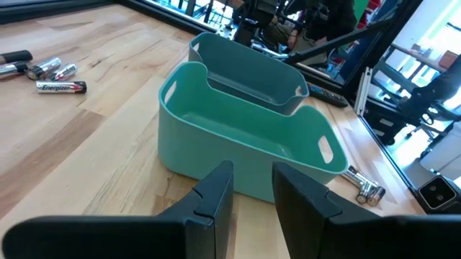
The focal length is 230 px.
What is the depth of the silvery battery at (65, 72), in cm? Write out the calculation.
Actual size ≈ 3.7 cm
Endpoints: (51, 80), (76, 66)
Size in pixels = sqrt((76 - 51)^2 + (80 - 66)^2) = 29 px
Depth = focal length * actual size / size in pixels = 230 * 3.7 / 29 = 29.3 cm
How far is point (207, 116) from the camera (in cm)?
35.5
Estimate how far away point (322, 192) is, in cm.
7.3
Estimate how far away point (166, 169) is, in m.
0.245
